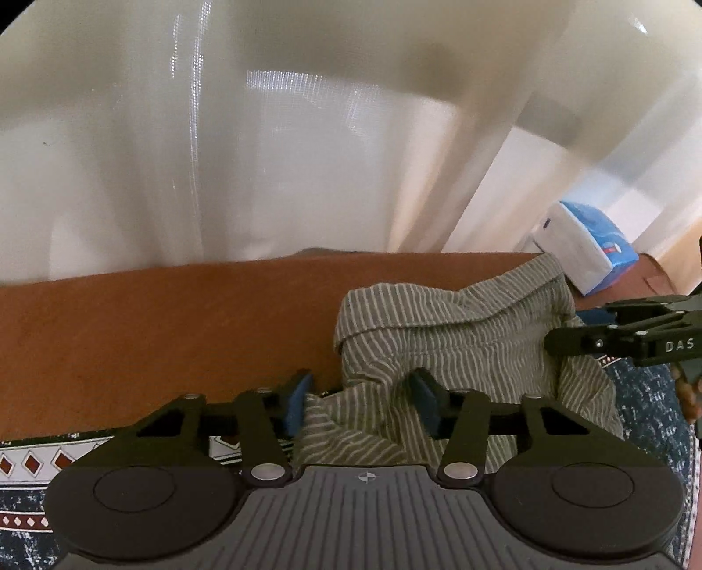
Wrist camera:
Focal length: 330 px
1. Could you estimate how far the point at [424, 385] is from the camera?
Roughly 11.4 centimeters.
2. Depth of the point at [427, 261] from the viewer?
Roughly 23.7 centimeters.
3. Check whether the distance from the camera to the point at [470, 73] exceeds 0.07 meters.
Yes.
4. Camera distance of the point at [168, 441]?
Roughly 6.4 centimeters.
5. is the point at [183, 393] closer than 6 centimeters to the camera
No.
